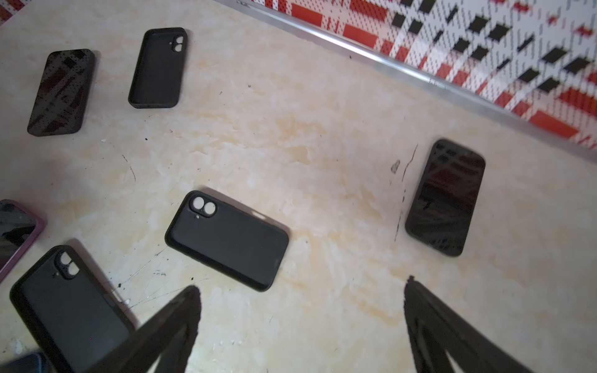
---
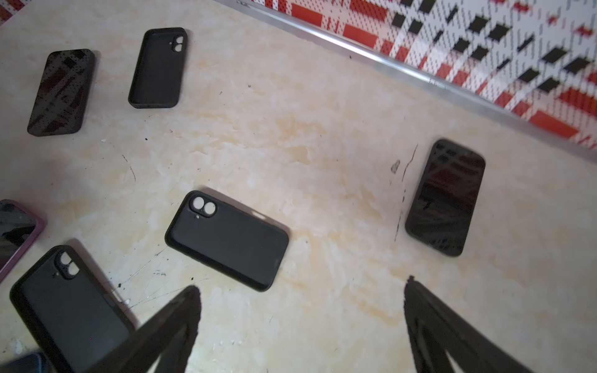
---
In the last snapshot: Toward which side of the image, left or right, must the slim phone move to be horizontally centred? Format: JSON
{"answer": "left"}
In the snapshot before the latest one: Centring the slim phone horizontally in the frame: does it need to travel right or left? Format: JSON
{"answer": "left"}
